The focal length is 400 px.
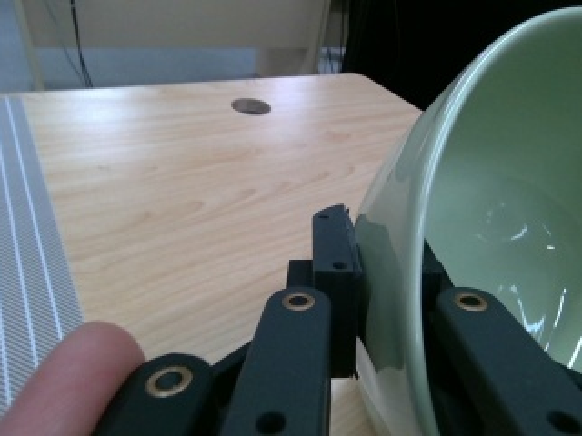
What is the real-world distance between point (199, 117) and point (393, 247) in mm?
423

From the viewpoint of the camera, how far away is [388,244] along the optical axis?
0.253 feet

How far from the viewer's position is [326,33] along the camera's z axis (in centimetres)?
186.8

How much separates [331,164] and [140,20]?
1.353 metres

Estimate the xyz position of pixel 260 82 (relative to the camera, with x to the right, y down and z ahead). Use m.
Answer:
(-0.042, -0.195, 0.572)

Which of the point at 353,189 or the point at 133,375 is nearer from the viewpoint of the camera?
the point at 133,375

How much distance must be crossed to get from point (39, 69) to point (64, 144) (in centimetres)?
136.2

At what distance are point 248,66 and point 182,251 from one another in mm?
2423

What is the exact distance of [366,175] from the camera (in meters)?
0.415

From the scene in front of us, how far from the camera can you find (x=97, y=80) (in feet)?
6.444

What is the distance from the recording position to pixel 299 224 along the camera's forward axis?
335mm

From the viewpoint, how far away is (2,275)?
256 mm

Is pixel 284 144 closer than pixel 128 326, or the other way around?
pixel 128 326

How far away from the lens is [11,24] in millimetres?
2367

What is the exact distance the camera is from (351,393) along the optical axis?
0.224 metres

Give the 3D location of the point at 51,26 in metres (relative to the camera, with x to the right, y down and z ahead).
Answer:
(-0.784, -0.633, 1.357)

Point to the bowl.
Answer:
[530,237]

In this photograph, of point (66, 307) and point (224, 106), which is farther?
point (224, 106)
